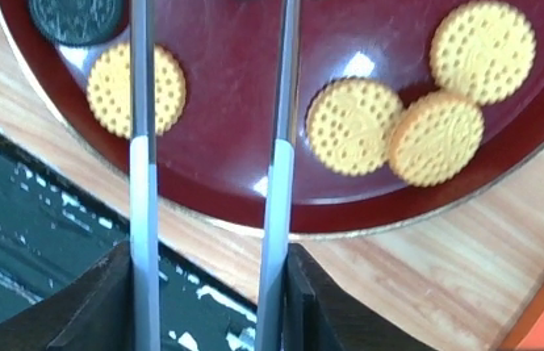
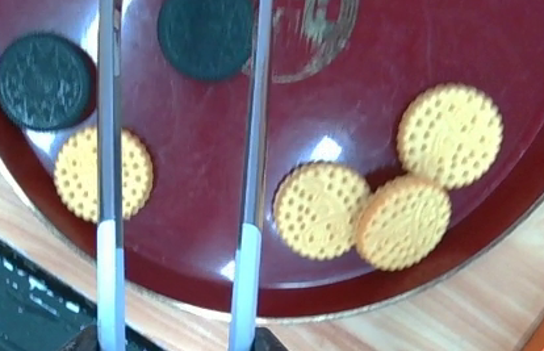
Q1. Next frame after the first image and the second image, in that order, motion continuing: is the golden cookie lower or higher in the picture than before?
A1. lower

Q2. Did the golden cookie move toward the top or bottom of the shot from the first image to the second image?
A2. bottom

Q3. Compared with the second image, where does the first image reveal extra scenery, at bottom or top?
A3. bottom

